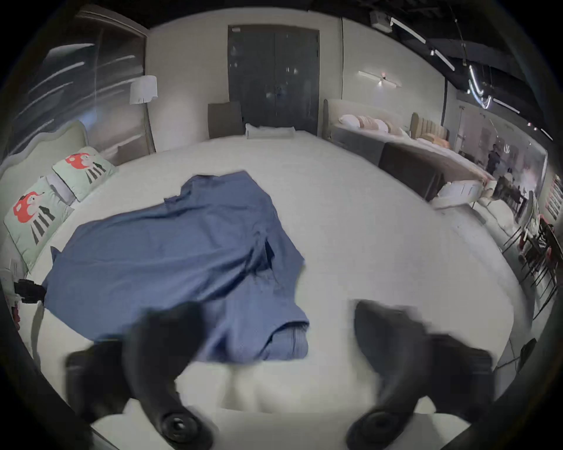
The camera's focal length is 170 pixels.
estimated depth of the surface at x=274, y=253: 210 mm
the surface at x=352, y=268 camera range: 204 mm
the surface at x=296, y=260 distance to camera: 209 mm
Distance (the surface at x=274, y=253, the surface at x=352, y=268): 105 mm
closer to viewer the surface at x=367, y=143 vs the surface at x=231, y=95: the surface at x=367, y=143
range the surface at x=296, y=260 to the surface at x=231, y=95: 2810 mm
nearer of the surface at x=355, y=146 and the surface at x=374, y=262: the surface at x=374, y=262
